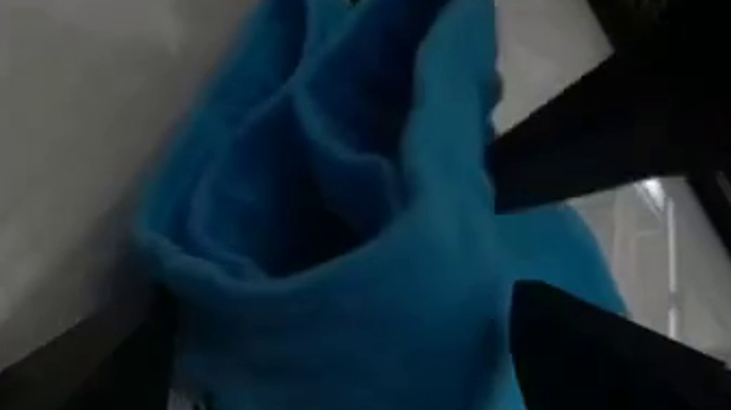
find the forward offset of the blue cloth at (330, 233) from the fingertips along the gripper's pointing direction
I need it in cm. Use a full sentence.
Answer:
Along the gripper's pointing direction, the blue cloth at (330, 233) lies ahead of the fingertips by 2.5 cm.
